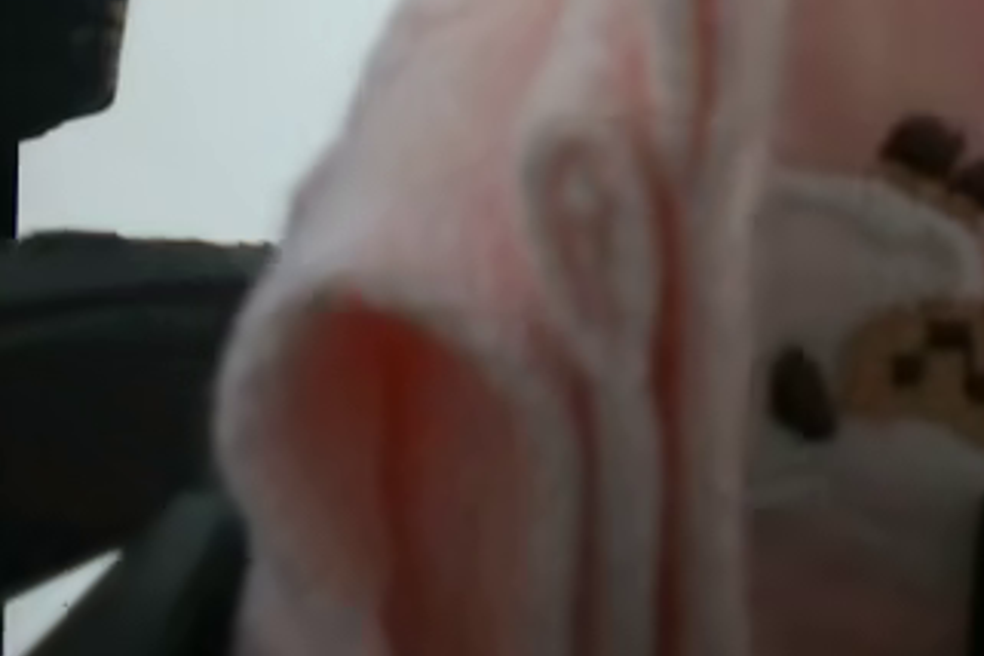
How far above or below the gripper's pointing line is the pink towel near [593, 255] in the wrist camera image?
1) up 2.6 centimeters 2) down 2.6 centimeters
1)
